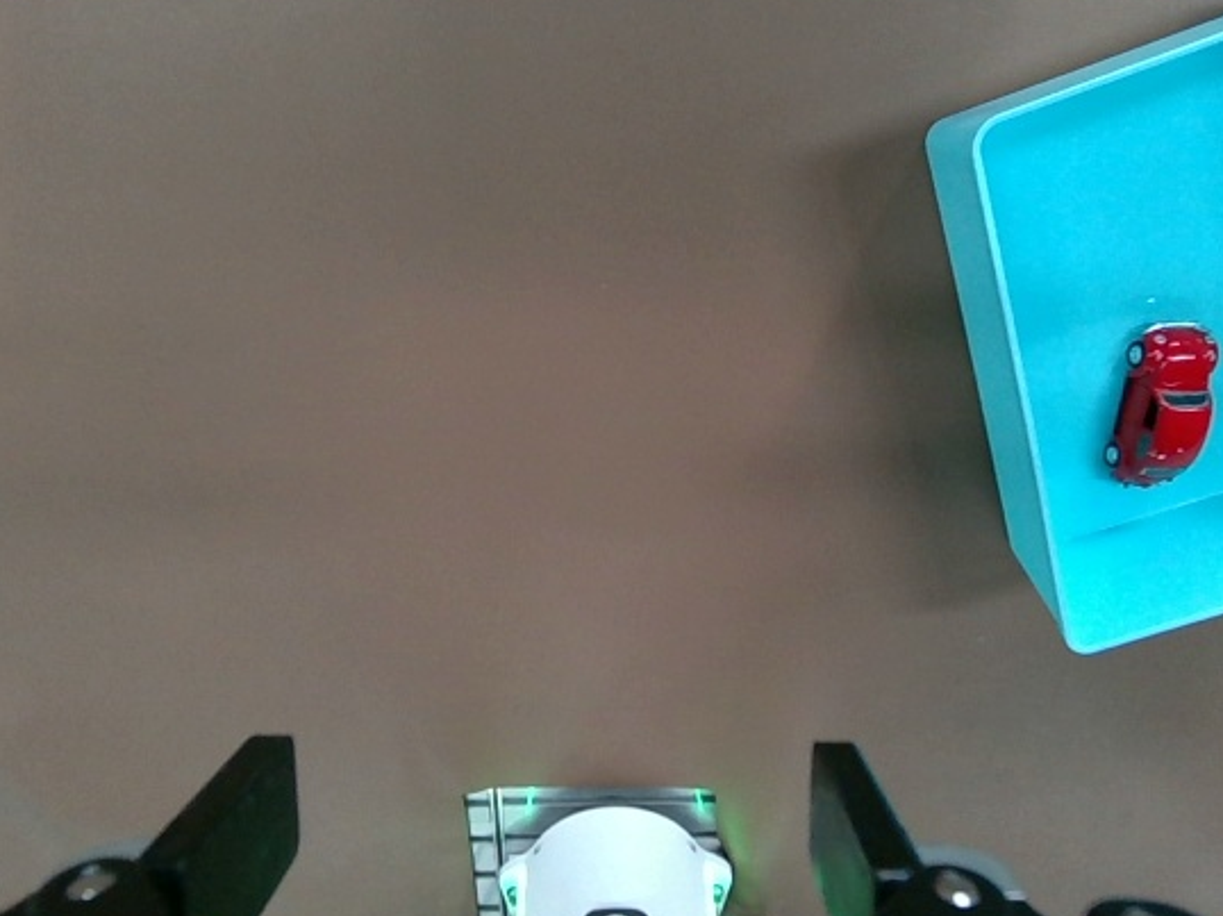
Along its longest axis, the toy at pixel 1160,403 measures 3.9 inches.
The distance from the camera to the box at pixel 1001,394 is 19.5 inches.
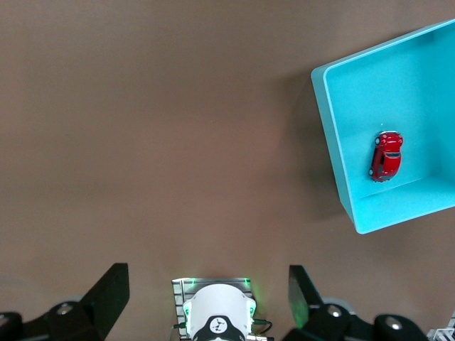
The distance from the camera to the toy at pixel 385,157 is 21.2 inches.
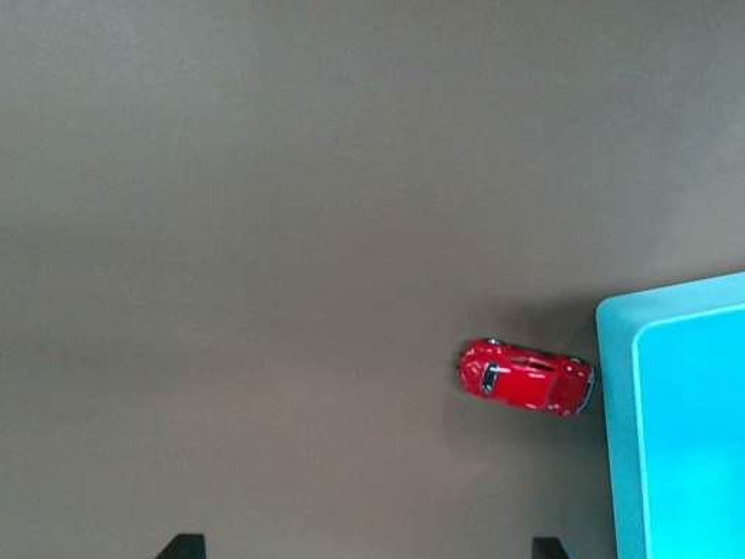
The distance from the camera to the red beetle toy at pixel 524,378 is 17.0 inches.
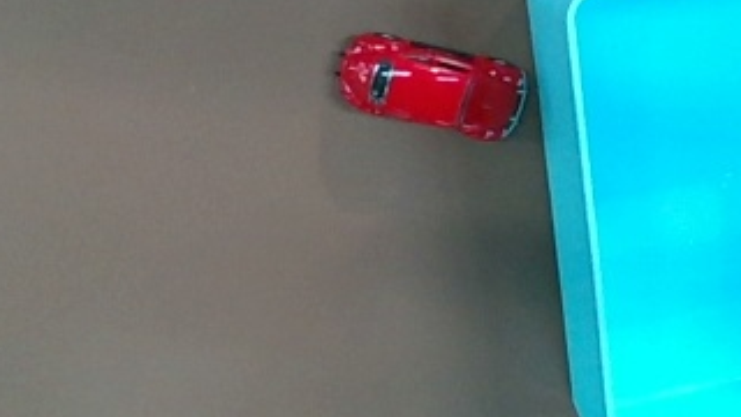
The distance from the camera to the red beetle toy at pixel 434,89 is 20.0 inches.
